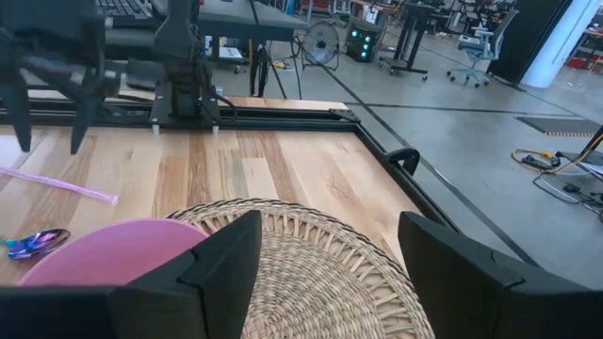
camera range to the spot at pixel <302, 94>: 3.38 m.
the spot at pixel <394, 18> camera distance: 4.79 m.
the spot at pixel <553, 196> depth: 2.41 m.
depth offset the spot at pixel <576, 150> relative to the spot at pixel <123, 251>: 3.00 m.
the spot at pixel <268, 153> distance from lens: 0.57 m.
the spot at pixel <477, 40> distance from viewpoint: 5.02 m.
